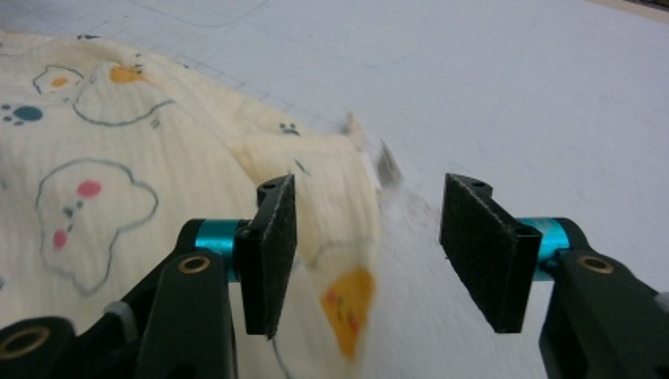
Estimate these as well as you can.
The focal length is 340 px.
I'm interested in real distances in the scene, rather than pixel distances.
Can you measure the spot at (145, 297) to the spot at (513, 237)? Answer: Roughly 7.3cm.
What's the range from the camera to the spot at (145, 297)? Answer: Roughly 6.5cm.
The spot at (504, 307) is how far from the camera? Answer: Roughly 7.3cm.
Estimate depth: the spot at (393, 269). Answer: Roughly 15.8cm.
